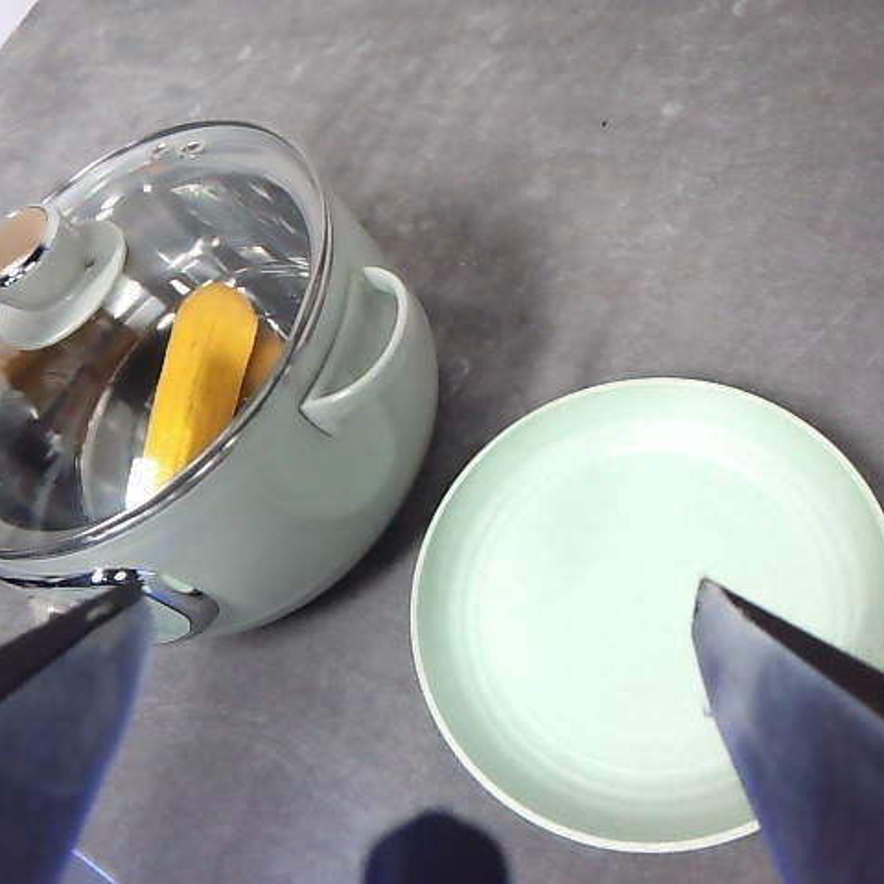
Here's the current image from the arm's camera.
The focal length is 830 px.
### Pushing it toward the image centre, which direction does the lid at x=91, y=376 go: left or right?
right

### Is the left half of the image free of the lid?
no

